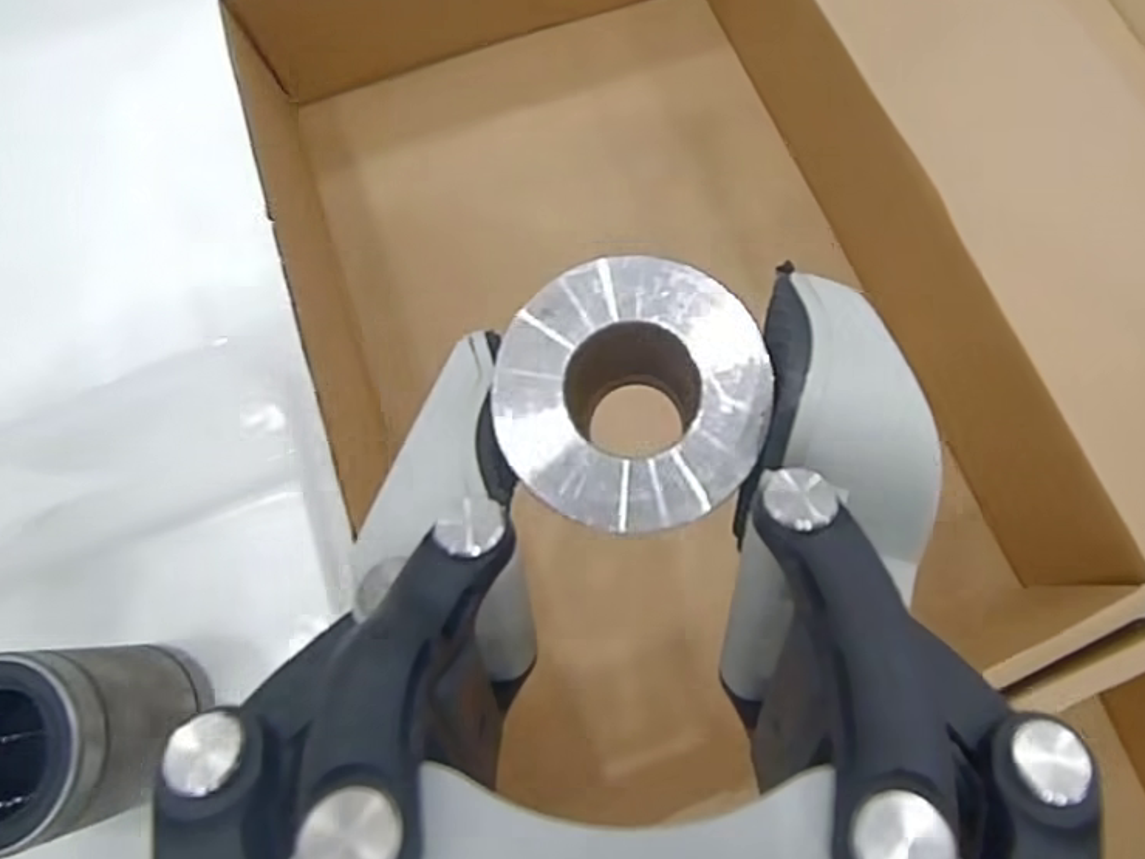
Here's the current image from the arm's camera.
### Am I right that the larger steel cylinder bearing at (x=551, y=347) is wider than 0.08 m?
no

